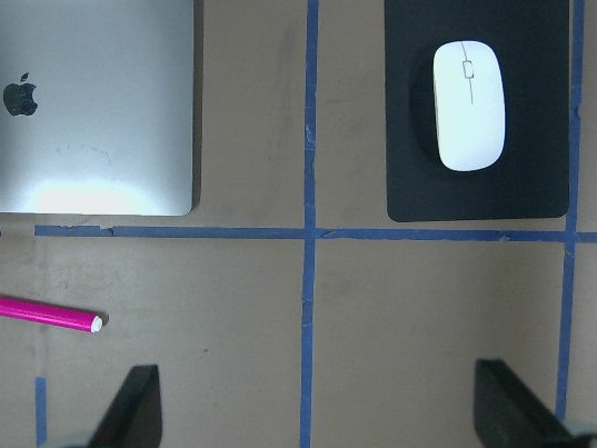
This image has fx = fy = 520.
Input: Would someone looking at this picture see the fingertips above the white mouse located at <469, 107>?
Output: no
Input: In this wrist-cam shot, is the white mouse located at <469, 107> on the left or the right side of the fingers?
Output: right
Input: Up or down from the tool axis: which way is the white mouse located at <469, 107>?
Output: up
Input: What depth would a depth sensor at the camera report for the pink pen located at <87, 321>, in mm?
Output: 470 mm
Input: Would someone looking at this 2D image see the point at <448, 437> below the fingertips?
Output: yes
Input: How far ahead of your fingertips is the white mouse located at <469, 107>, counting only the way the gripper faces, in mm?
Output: 293 mm
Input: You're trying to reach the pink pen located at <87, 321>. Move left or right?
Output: left
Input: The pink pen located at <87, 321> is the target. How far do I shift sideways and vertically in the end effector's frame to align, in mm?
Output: 184 mm to the left / 98 mm down
